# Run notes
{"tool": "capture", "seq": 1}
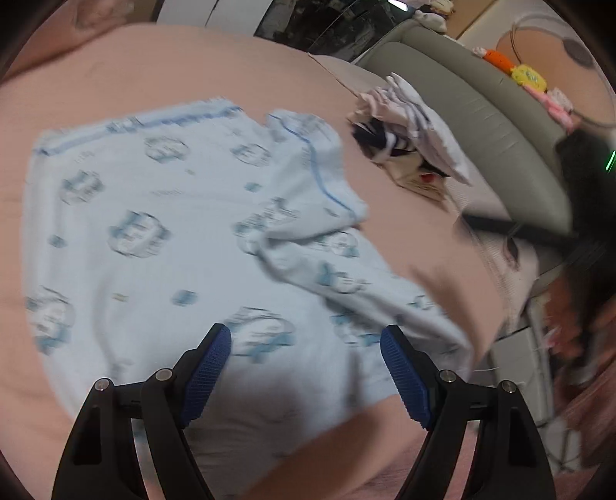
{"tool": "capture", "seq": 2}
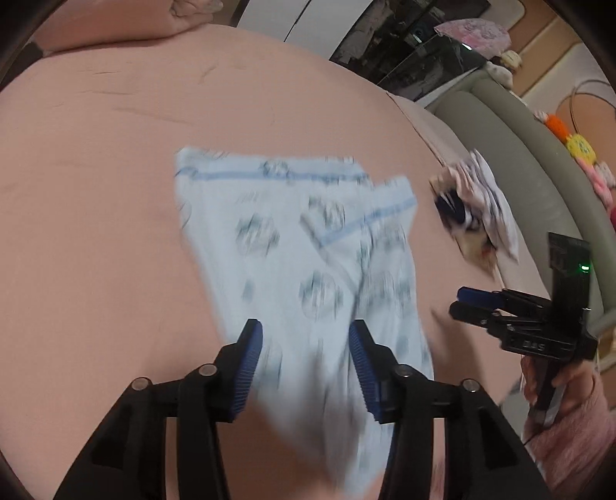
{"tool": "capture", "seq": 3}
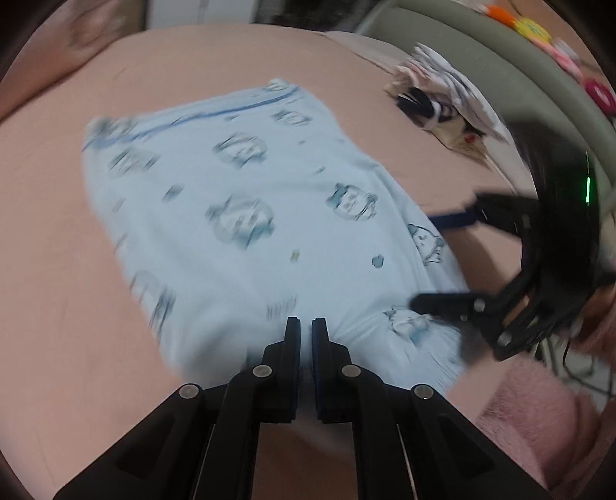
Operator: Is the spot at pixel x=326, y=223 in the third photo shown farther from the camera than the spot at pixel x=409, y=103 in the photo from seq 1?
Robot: No.
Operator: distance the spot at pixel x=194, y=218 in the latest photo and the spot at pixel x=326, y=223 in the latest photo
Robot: 8.9 cm.
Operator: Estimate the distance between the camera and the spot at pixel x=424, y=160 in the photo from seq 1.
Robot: 35.6 cm.
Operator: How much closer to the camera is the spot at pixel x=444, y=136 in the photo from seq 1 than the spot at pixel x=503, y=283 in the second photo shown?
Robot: 17.8 cm.
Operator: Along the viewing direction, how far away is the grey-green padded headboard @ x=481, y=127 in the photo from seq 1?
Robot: 64.1 cm.
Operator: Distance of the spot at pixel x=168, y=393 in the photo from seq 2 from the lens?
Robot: 6.5 cm.
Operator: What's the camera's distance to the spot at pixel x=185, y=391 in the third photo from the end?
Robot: 6.2 cm.
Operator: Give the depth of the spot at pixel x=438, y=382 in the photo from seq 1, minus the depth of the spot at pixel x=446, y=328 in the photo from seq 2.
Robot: -23.0 cm.
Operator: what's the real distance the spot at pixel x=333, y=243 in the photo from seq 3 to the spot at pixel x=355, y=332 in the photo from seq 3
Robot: 5.9 cm.
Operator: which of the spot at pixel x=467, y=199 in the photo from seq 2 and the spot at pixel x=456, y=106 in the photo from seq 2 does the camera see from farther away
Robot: The spot at pixel x=456, y=106 in the photo from seq 2.
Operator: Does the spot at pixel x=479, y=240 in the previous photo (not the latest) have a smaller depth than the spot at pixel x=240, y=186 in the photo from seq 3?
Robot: No.
